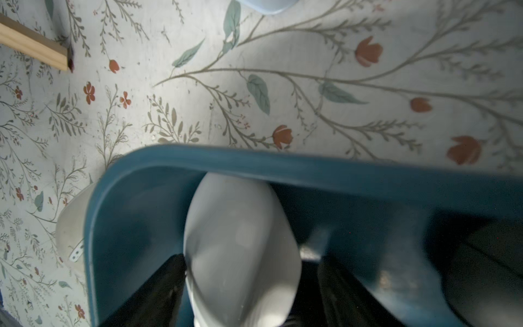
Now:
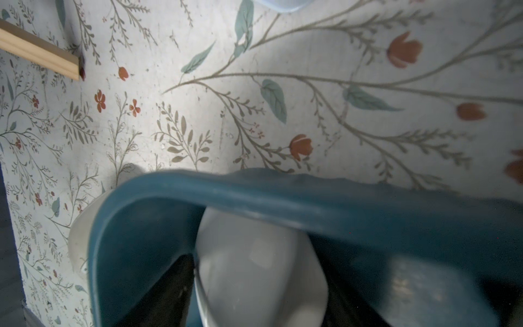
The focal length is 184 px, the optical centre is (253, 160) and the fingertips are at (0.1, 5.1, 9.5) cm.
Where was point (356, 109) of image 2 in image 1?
[330, 102]
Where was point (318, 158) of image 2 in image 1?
[298, 146]
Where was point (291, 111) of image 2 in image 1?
[273, 104]
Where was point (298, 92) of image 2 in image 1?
[280, 87]
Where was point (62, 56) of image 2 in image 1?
[50, 46]
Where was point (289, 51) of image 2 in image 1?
[272, 49]
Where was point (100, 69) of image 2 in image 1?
[89, 61]
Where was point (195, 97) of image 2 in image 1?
[185, 90]
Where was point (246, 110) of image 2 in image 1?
[233, 103]
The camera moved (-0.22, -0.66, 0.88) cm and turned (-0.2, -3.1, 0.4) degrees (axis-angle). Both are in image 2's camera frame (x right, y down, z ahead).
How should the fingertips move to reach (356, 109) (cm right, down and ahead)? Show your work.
In image 1: (330, 102)
Lens distortion: small
Without the rotation = (330, 102) rotated by (0.2, 3.1, -0.4) degrees = (342, 99)
Parallax in x = 342 − 356 = -14 px
Pixels from centre = 342 − 253 = 89 px
Depth = (focal length × move right − pixels from centre × move ahead) / parallax = (184 × (-0.22) − 89 × 0.88) / (-14) = (-40.48 − 78.32) / (-14) = -118.8 / (-14) = 8.5 cm
Right of the camera ≈ 4.8 cm
Down from the camera ≈ -2.2 cm
From the fingertips = (right, down, depth) − fingertips = (4.8, -2.2, 8.5) − (0.1, 5.1, 9.5) = (4.7, -7.3, -1.0) cm
Is that point where the fingertips would close? no
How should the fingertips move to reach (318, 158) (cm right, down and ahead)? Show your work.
In image 1: (298, 146)
Lens distortion: small
Without the rotation = (298, 146) rotated by (0.2, 3.1, -0.4) degrees = (309, 145)
Parallax in y = 145 − 158 = -13 px
Pixels from centre = 145 − 160 = -15 px
Depth = (focal length × move down − pixels from centre × move ahead) / parallax = (184 × (-0.66) − (-15) × 0.88) / (-13) = (-121.44 − (-13.2)) / (-13) = -108.24 / (-13) = 8.3 cm
Right of the camera = (x − centre x) × depth / focal length = (318 − 253) × 8.3 / 184 = 2.9 cm
Down from the camera = (y − centre y) × depth / focal length = (158 − 160) × 8.3 / 184 = -0.1 cm
From the fingertips = (right, down, depth) − fingertips = (2.9, -0.1, 8.3) − (0.1, 5.1, 9.5) = (2.8, -5.2, -1.2) cm
Is that point where the fingertips would close? no
